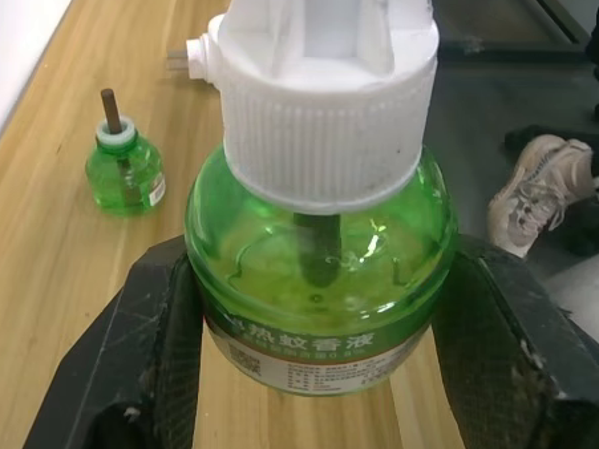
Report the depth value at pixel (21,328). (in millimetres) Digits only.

243

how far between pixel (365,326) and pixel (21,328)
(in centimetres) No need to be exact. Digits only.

22

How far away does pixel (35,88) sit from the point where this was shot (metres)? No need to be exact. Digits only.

0.37

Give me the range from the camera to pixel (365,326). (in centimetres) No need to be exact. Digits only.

7

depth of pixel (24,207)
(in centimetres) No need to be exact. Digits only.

29

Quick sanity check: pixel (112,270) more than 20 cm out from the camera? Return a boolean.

True

